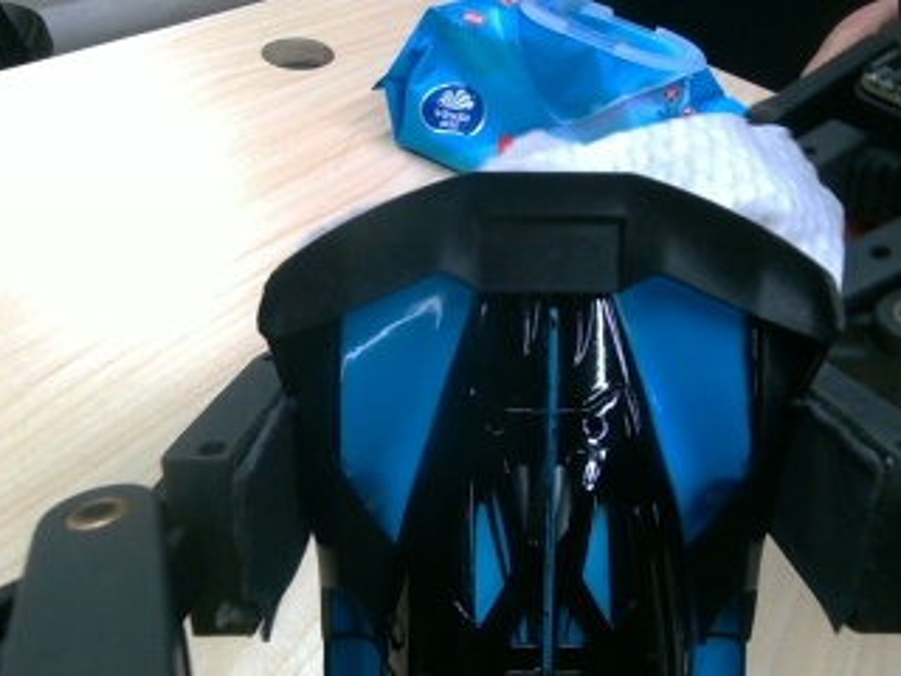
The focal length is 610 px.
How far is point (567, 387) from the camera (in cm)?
7.0
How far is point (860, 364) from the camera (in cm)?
10.6
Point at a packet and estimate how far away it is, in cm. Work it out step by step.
Pixel: (508, 66)
Edges: (388, 102), (682, 38)
Size in pixels = √((682 − 388)² + (102 − 38)²) = 301 px
Physical size ≈ 16.1 cm
Distance = focal length × physical size ÷ size in pixels = 610 × 16.1 ÷ 301 = 32.6 cm
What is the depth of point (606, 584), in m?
0.073
